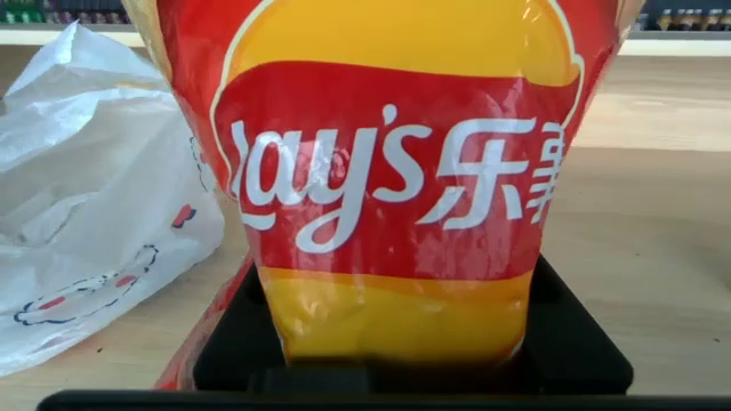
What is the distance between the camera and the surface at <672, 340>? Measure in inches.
10.1 inches

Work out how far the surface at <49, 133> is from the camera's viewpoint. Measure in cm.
34.8 centimetres

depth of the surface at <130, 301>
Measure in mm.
287 millimetres

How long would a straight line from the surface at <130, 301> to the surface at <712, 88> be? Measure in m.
0.757 metres

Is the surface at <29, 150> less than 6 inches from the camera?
no

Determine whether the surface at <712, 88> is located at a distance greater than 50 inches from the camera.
no

